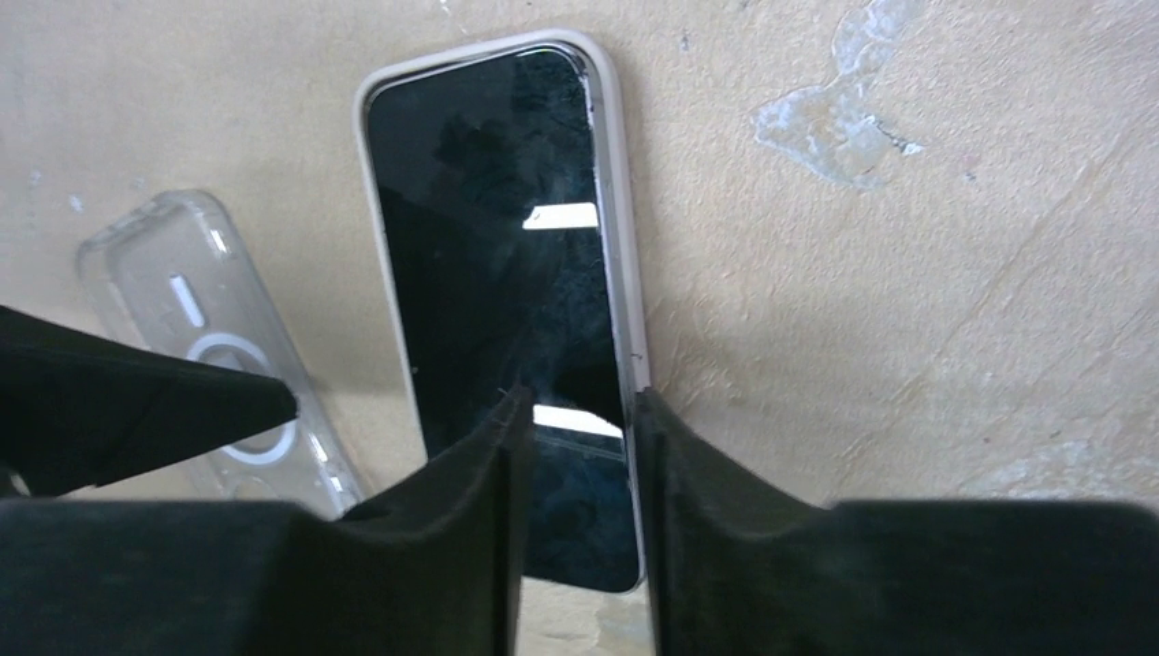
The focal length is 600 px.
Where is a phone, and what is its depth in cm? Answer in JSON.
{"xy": [488, 123], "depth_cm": 15.0}
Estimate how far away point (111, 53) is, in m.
0.198
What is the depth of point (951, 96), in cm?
12.8
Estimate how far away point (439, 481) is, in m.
0.086
